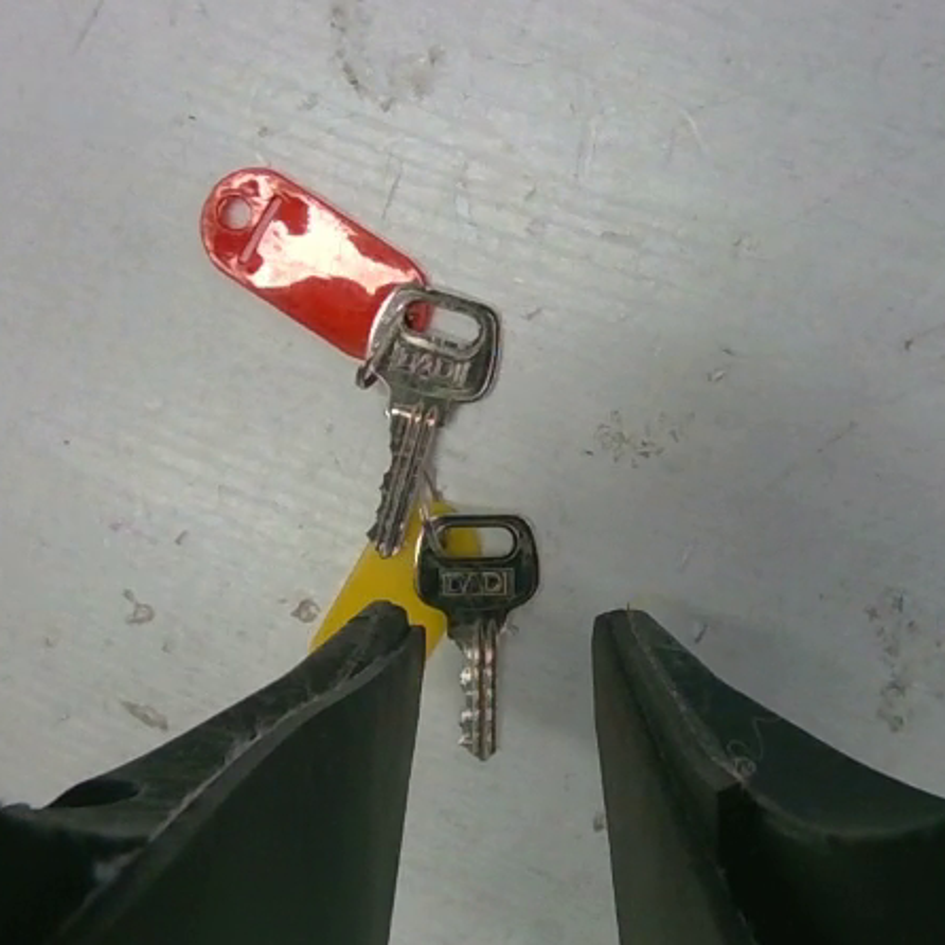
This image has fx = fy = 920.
Is the red-tagged key at (x=318, y=265) positioned on the right or on the left of the bare silver key at (x=473, y=587), as seen in the image?
=> left
Does the red-tagged key at (x=318, y=265) have a width larger than 5 cm? Reply YES or NO.
=> NO
To be placed on the bare silver key at (x=473, y=587), does the red-tagged key at (x=318, y=265) have to go down or up in the frame?
=> down
